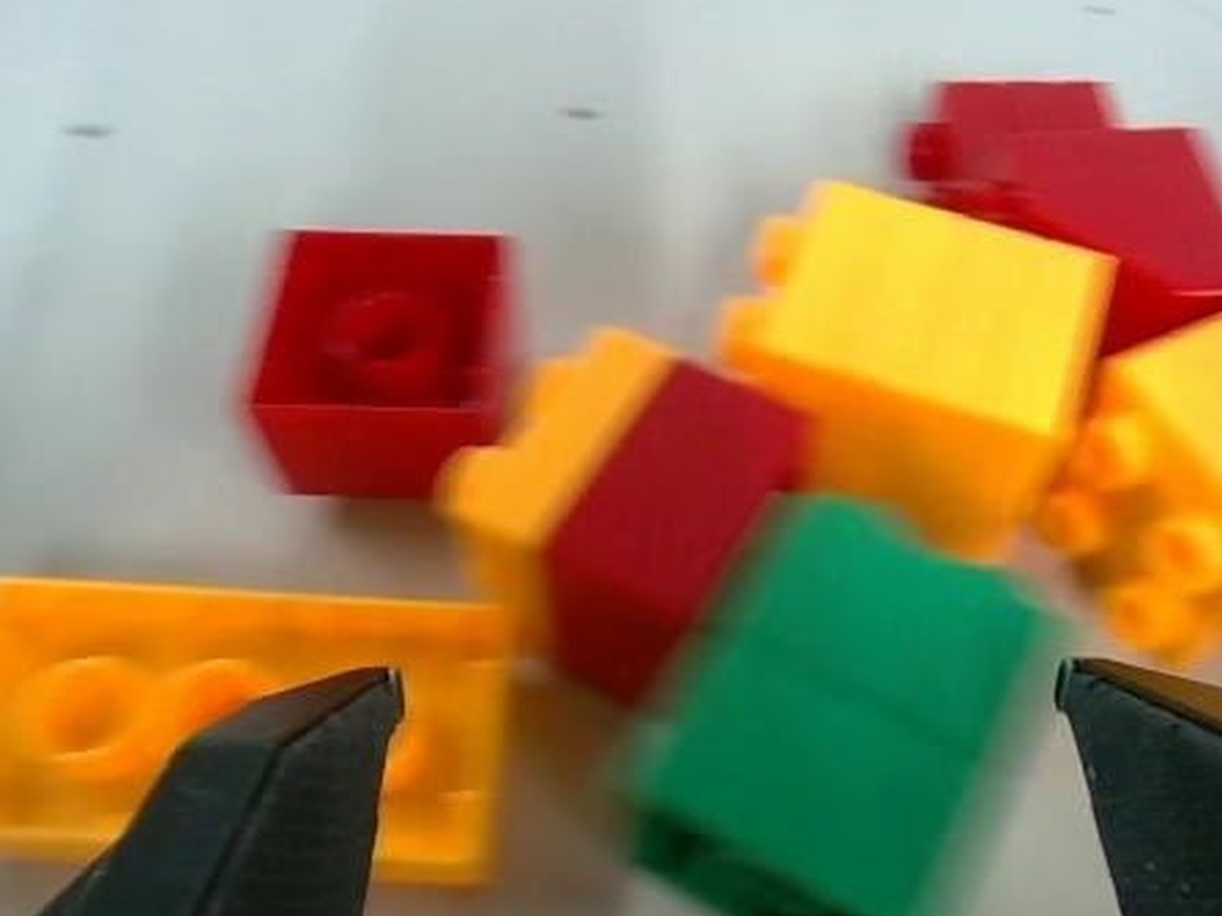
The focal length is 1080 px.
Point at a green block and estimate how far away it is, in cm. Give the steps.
Pixel: (843, 594)
Opposite edges: (754, 549), (1021, 681)
Apparent span = √((1021 - 754)² + (681 - 549)²) = 298 px
Real span ≈ 3.0 cm
Depth = focal length · real span / apparent span = 1080 · 3.0 / 298 = 10.9 cm
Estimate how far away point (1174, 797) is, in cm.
8.2
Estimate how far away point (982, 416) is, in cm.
12.4
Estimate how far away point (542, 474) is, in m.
0.118
